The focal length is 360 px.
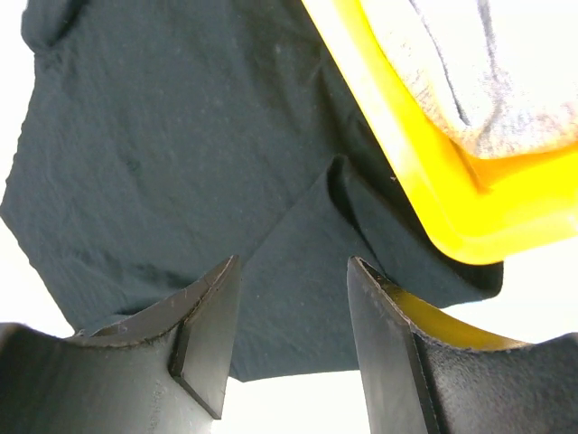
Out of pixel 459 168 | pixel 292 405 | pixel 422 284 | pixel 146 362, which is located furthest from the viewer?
pixel 292 405

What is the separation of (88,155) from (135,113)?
114 millimetres

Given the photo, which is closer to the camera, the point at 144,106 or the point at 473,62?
the point at 473,62

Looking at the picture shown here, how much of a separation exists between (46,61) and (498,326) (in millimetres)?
481

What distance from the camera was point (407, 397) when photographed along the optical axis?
7.4cm

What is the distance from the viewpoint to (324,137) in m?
0.23

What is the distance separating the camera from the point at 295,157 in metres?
0.25

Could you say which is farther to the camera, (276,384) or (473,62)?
(276,384)

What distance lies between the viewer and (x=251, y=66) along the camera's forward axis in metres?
0.23

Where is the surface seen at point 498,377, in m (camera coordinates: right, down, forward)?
(0.026, 0.020, 0.045)

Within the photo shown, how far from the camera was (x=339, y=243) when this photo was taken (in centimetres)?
25.0

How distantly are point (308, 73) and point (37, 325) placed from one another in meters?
0.80

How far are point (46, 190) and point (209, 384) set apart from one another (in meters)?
0.51

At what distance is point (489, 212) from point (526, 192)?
1.8 cm

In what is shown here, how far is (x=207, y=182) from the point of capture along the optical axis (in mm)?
306

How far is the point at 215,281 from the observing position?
0.381 feet

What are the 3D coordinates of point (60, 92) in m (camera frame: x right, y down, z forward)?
(-0.260, -0.143, 0.387)

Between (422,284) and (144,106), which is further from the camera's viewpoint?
(144,106)

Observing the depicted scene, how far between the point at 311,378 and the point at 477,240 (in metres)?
0.23

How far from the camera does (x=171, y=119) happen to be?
0.999 ft

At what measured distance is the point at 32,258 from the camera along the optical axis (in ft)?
2.00

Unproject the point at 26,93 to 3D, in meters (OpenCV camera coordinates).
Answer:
(-0.330, -0.158, 0.430)

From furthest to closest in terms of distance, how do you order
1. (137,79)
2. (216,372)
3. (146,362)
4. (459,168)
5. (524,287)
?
(137,79) → (524,287) → (459,168) → (216,372) → (146,362)
